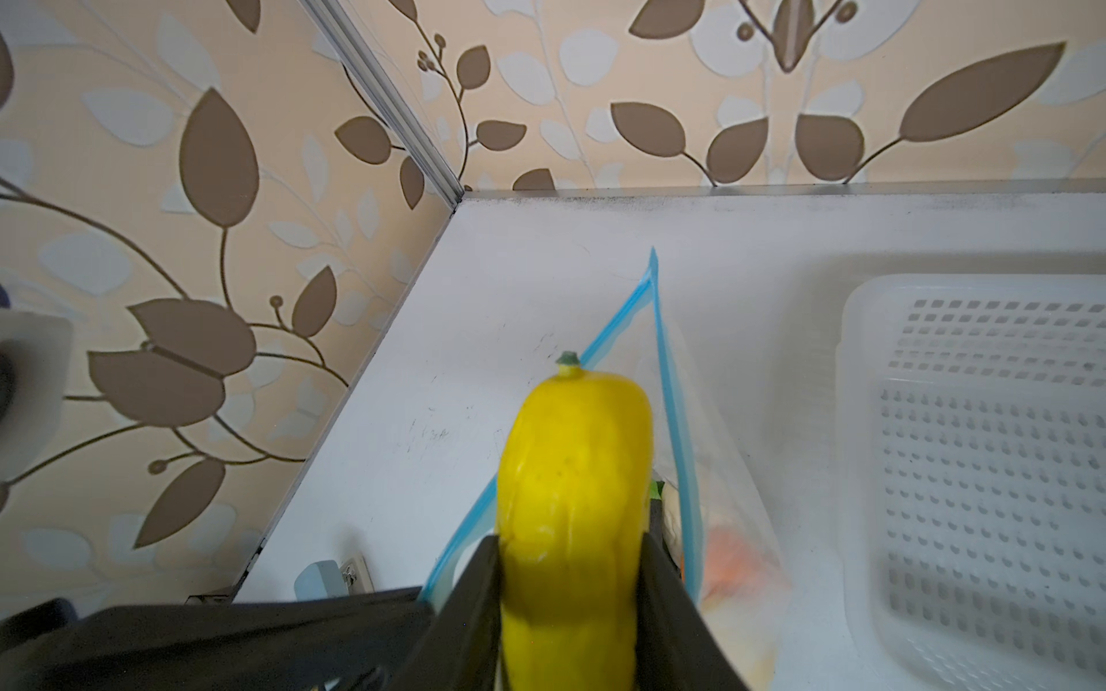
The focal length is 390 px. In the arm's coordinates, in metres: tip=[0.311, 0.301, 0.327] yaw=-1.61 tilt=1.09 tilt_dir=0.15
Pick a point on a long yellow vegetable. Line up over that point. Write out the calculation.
Long yellow vegetable: pixel (575, 455)
Where the gripper would land: (563, 555)
Error right in the image ≈ 0.012 m
Error up in the image ≈ 0.014 m
Image right, in the arm's axes = (cos(yaw), sin(yaw)) = (cos(-1.61), sin(-1.61)) = (-0.039, -0.999)
Image up, in the arm's axes = (-sin(yaw), cos(yaw)) = (0.999, -0.039)
Move = error right * image right + error up * image up = 0.012 * (-0.039, -0.999) + 0.014 * (0.999, -0.039) = (0.014, -0.013) m
New position = tip + move = (0.311, 0.301) + (0.014, -0.013) = (0.325, 0.288) m
Distance to move = sqrt(0.014^2 + (-0.013)^2) = 0.019 m
Lined up already (within 0.02 m)? 0.019 < 0.02, so yes
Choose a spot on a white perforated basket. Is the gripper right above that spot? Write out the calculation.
White perforated basket: pixel (958, 448)
Where the gripper would land: (563, 555)
Error right in the image ≈ 0.239 m
Error up in the image ≈ 0.092 m
Image right, in the arm's axes = (cos(yaw), sin(yaw)) = (cos(-1.61), sin(-1.61)) = (-0.039, -0.999)
Image up, in the arm's axes = (-sin(yaw), cos(yaw)) = (0.999, -0.039)
Move = error right * image right + error up * image up = 0.239 * (-0.039, -0.999) + 0.092 * (0.999, -0.039) = (0.083, -0.242) m
New position = tip + move = (0.311, 0.301) + (0.083, -0.242) = (0.394, 0.059) m
Distance to move = sqrt(0.083^2 + (-0.242)^2) = 0.256 m
Lined up (within 0.02 m)? 0.256 >= 0.02, so no
